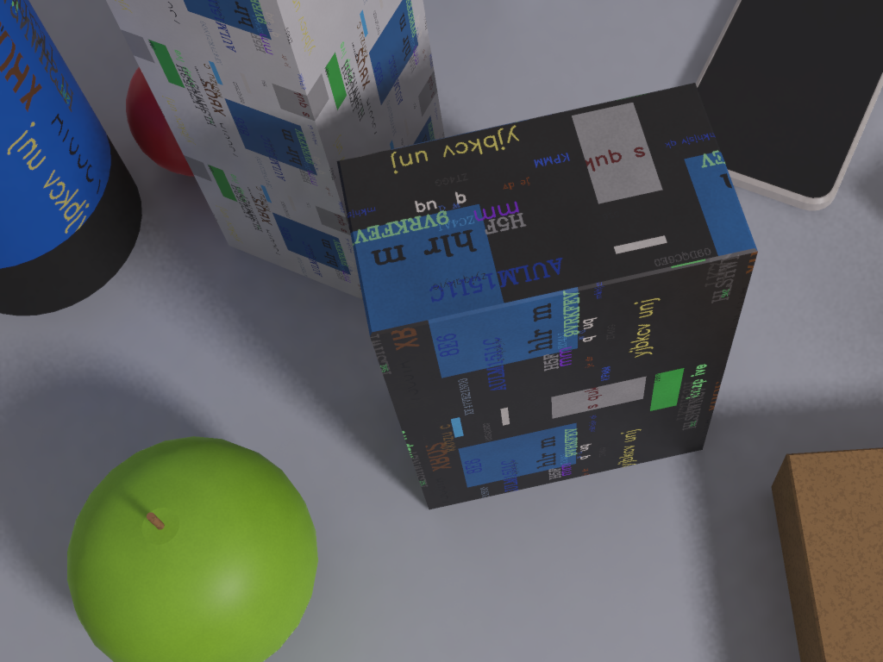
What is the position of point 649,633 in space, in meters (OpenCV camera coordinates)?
(0.074, 0.107, 0.422)

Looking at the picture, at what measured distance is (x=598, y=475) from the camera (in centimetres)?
44.9

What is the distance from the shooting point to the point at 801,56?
0.52 metres

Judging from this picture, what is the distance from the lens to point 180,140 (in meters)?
0.44

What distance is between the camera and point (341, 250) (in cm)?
45.8

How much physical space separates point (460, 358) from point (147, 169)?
0.25 metres

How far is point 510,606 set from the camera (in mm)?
431

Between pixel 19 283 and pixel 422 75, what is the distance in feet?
0.60

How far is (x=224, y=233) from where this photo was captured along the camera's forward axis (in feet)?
1.64

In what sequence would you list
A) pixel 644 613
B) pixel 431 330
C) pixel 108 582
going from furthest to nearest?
pixel 644 613 → pixel 108 582 → pixel 431 330

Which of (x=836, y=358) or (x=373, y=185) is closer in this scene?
(x=373, y=185)

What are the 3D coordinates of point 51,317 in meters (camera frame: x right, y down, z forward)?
(-0.165, -0.006, 0.503)

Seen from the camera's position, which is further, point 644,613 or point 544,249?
point 644,613

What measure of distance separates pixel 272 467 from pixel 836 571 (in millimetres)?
190

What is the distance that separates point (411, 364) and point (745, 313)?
0.620 ft

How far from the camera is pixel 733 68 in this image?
20.33 inches

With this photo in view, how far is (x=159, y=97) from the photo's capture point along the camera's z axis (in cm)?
41.7

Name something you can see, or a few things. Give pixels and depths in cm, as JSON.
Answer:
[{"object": "box", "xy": [552, 290], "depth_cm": 31.6}]
